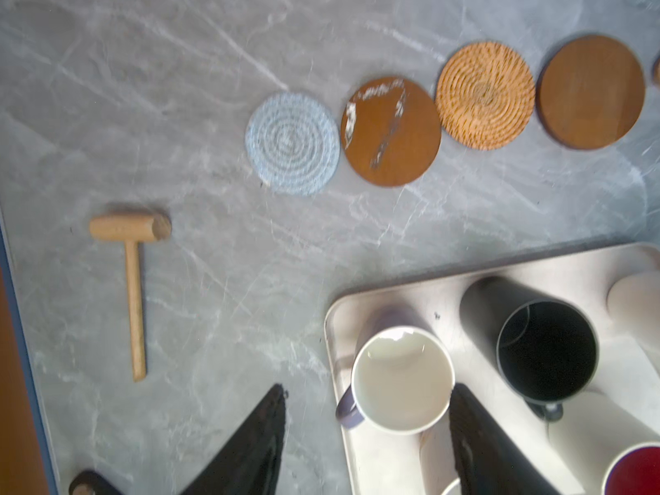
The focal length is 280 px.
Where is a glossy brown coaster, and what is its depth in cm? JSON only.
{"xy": [391, 131], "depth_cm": 30.0}
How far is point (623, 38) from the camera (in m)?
0.300
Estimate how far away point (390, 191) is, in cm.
31.5
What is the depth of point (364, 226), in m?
0.317
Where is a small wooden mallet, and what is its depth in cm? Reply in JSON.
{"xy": [132, 229], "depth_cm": 29.7}
